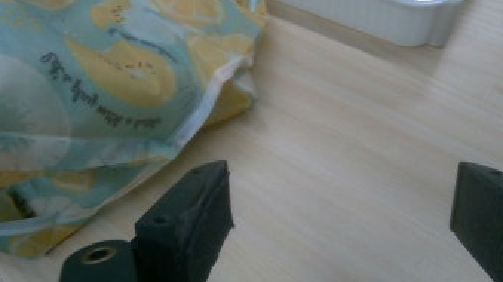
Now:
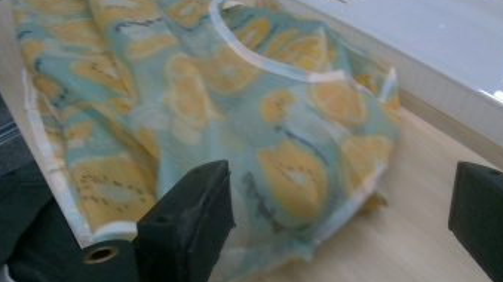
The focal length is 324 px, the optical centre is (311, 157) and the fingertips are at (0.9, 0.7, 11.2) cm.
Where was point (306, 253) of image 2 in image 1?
[169, 153]
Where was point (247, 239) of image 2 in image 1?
[69, 127]
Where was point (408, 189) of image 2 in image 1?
[284, 88]
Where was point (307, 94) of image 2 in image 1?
out of view
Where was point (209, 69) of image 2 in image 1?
out of view
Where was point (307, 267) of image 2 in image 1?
[175, 169]
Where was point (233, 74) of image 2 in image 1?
out of view
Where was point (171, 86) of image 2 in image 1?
out of view
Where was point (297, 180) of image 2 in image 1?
[136, 75]
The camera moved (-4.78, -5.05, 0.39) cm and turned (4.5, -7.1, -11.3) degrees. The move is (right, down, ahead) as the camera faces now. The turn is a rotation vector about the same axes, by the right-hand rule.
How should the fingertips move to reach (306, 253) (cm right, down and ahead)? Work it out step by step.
Match in image 1: (169, 153)
Lens distortion: small
Corrected for the turn = (169, 153) rotated by (-4.5, 7.1, 11.3) degrees = (215, 155)
Shift in y = 155 - 253 = -98 px
Pixels from centre = 155 - 157 = -2 px
Depth = (focal length × move down - pixels from centre × move ahead) / shift = (324 × (-5.05) - (-2) × 0.39) / (-98) = (-1636.2 - (-0.78)) / (-98) = -1635.42 / (-98) = 16.7 cm
Right of the camera = (x - centre x) × depth / focal length = (306 - 311) × 16.7 / 324 = -0.3 cm
Down from the camera = (y - centre y) × depth / focal length = (253 - 157) × 16.7 / 324 = 4.9 cm
From the fingertips = (right, down, depth) - fingertips = (-0.3, 4.9, 16.7) - (0.9, 0.7, 11.2) = (-1.2, 4.2, 5.5) cm
Would closing now pinch that exact spot? no
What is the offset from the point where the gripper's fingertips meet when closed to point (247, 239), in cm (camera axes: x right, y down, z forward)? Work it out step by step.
Match in image 1: (69, 127)
Lens distortion: small
Corrected for the turn = (69, 127) rotated by (-4.5, 7.1, 11.3) degrees = (135, 115)
Shift in y = 115 - 239 = -124 px
Pixels from centre = 115 - 157 = -42 px
Depth = (focal length × move down - pixels from centre × move ahead) / shift = (324 × (-5.05) - (-42) × 0.39) / (-124) = (-1636.2 - (-16.38)) / (-124) = -1619.82 / (-124) = 13.1 cm
Right of the camera = (x - centre x) × depth / focal length = (247 - 311) × 13.1 / 324 = -2.6 cm
Down from the camera = (y - centre y) × depth / focal length = (239 - 157) × 13.1 / 324 = 3.3 cm
From the fingertips = (right, down, depth) - fingertips = (-2.6, 3.3, 13.1) - (0.9, 0.7, 11.2) = (-3.5, 2.6, 1.9) cm
Would closing now pinch that exact spot? no
